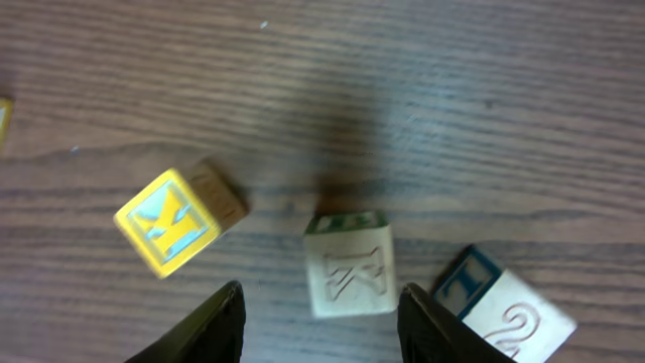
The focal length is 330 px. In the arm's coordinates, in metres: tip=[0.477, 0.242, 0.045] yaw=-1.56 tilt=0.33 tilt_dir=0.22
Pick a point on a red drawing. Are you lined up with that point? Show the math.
Red drawing: pixel (359, 267)
Going straight down, the gripper lands at: (322, 277)
Error right in the image ≈ 0.012 m
Error up in the image ≈ 0.004 m
Image right, in the arm's axes = (cos(yaw), sin(yaw)) = (cos(-1.56), sin(-1.56)) = (0.011, -1.000)
Image up, in the arm's axes = (-sin(yaw), cos(yaw)) = (1.000, 0.011)
Move = error right × image right + error up × image up = 0.012 × (0.011, -1.000) + 0.004 × (1.000, 0.011) = (0.004, -0.012) m
New position = tip + move = (0.477, 0.242) + (0.004, -0.012) = (0.481, 0.230) m
Distance to move = √(0.004² + (-0.012)²) = 0.013 m
Lined up (within 0.02 m)? 0.013 < 0.02, so yes
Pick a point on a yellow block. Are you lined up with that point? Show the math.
Yellow block: pixel (168, 226)
Going straight down, the gripper lands at: (322, 277)
Error right in the image ≈ -0.054 m
Error up in the image ≈ 0.017 m
Image right, in the arm's axes = (cos(yaw), sin(yaw)) = (cos(-1.56), sin(-1.56)) = (0.011, -1.000)
Image up, in the arm's axes = (-sin(yaw), cos(yaw)) = (1.000, 0.011)
Move = error right × image right + error up × image up = -0.054 × (0.011, -1.000) + 0.017 × (1.000, 0.011) = (0.016, 0.054) m
New position = tip + move = (0.477, 0.242) + (0.016, 0.054) = (0.493, 0.296) m
Distance to move = √(0.016² + 0.054²) = 0.056 m
Lined up (within 0.02 m)? 0.056 ≥ 0.02, so no
